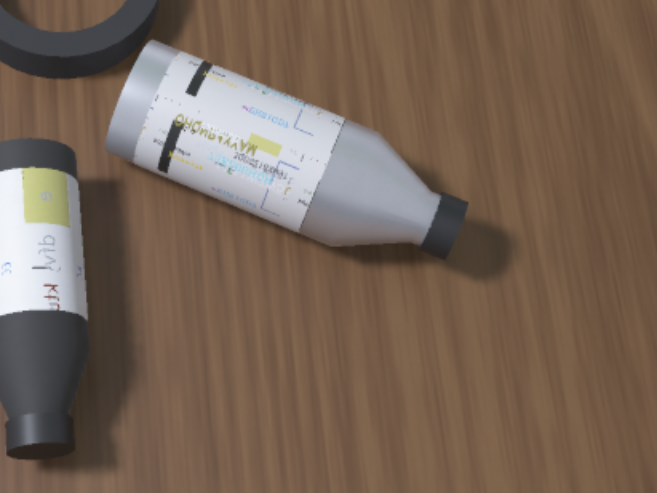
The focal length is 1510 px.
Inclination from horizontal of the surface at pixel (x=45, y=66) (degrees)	90
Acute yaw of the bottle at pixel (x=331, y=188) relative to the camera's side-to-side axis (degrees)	21
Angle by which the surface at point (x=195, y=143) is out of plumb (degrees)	47
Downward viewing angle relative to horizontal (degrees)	66
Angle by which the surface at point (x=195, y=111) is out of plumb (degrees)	74
